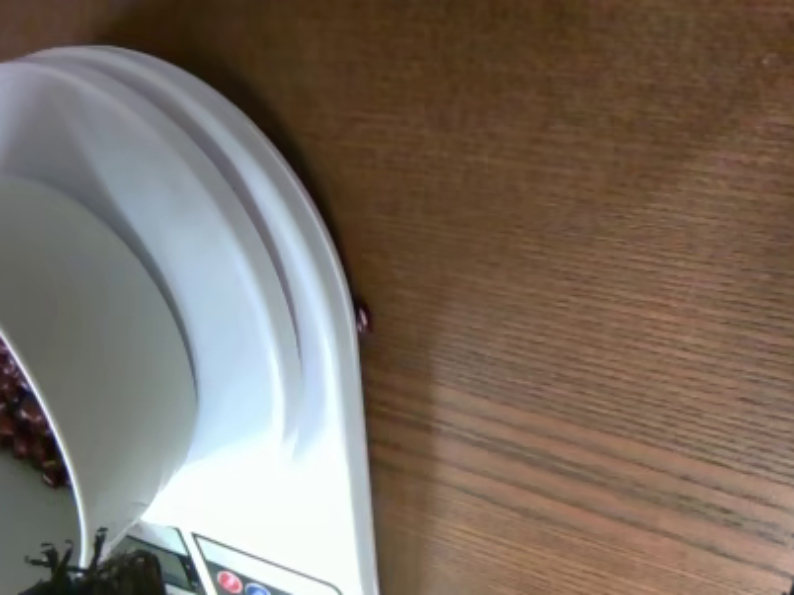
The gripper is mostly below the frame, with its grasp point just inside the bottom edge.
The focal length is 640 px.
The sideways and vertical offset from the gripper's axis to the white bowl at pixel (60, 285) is 9.2cm left and 2.7cm up.
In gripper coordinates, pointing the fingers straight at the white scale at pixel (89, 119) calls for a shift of 9.7cm left and 5.9cm up.
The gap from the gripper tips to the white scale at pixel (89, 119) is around 14.7cm.
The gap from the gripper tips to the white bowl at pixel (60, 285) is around 11.3cm.
